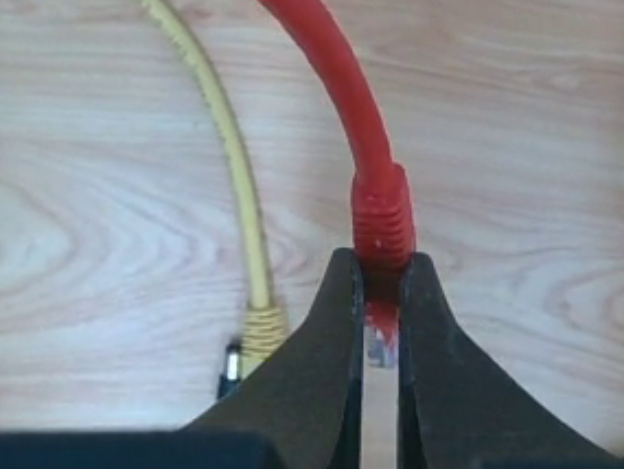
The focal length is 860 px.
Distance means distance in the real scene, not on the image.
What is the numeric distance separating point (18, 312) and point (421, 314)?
0.187 m

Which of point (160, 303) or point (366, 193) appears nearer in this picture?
point (366, 193)

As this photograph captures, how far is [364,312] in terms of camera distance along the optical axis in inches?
4.77

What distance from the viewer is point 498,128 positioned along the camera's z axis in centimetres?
26.3

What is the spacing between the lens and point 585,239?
26.9cm

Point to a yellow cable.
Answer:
(202, 62)

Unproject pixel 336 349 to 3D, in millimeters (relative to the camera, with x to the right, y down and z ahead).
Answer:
(3, 13, 101)

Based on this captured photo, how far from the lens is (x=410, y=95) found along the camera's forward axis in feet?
0.855

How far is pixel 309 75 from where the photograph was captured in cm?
25.9

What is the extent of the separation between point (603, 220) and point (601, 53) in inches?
2.09

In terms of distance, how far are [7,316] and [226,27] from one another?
11.0 centimetres

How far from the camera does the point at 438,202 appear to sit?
0.874ft

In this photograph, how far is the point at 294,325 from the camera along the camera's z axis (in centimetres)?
27.2

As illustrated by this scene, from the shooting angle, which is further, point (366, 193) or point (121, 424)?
point (121, 424)

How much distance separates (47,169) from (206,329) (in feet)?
0.224

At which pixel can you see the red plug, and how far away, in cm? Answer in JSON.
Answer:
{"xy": [382, 207], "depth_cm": 13.7}

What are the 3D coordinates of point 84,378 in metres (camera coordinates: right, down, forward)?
(-0.069, 0.043, 0.273)

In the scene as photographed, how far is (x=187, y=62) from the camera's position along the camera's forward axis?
25.7 centimetres
